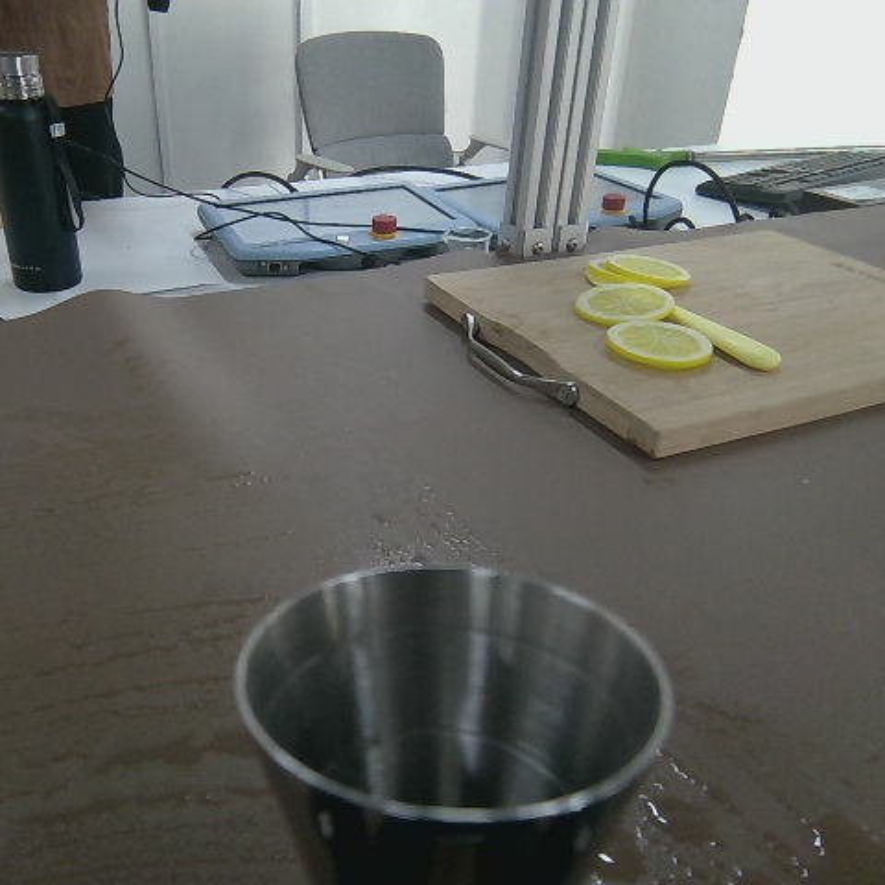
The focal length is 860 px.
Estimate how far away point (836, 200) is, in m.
1.02
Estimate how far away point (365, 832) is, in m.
0.15
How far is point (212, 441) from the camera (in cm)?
43.1
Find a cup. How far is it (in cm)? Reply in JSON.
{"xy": [454, 719], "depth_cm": 20.3}
